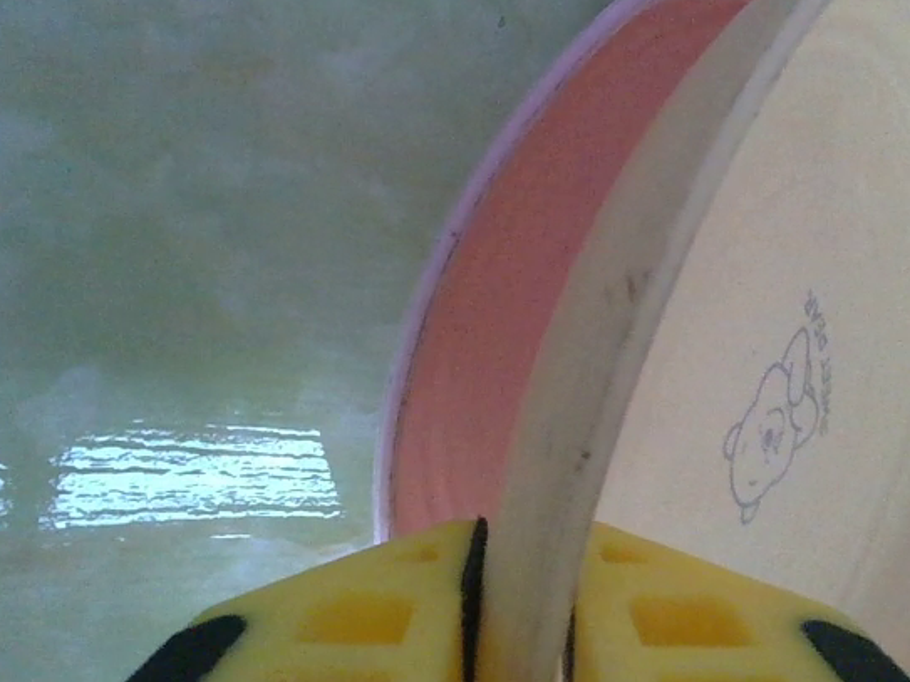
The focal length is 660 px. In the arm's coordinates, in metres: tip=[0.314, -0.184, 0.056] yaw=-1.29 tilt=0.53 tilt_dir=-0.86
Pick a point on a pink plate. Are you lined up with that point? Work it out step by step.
Pink plate: at (498, 290)
Where the gripper would land: (430, 406)
Error right in the picture ≈ 0.014 m
Error up in the picture ≈ 0.022 m
Picture right, in the arm's axes = (cos(yaw), sin(yaw)) = (cos(-1.29), sin(-1.29)) = (0.277, -0.961)
Picture up, in the arm's axes = (-sin(yaw), cos(yaw)) = (0.961, 0.277)
Move = error right × picture right + error up × picture up = 0.014 × (0.277, -0.961) + 0.022 × (0.961, 0.277) = (0.025, -0.007) m
Target = tip + move = (0.314, -0.184) + (0.025, -0.007) = (0.339, -0.191) m
Length of the move = √(0.025² + (-0.007)²) = 0.026 m
Lined up (within 0.02 m)? 0.026 ≥ 0.02, so no
